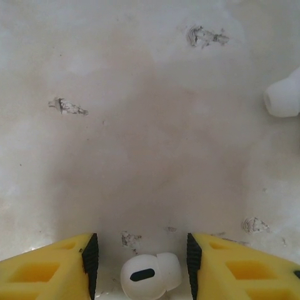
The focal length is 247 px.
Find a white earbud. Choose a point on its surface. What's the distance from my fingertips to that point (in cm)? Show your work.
Where the fingertips would meet: at (143, 245), depth ≈ 9.3 cm
White earbud: at (151, 275), depth ≈ 8.7 cm
Forward = object depth - fingertip depth = 8.7 - 9.3 = -0.6 cm
Right of the fingertips ≈ 0.3 cm
Down from the fingertips ≈ 0.8 cm
Straight-line distance = √(forward² + right² + down²) = √((-0.6)² + 0.3² + 0.8²) = 1.0 cm
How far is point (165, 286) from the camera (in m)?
0.089
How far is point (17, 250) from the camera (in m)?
0.094
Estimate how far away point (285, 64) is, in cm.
8.5
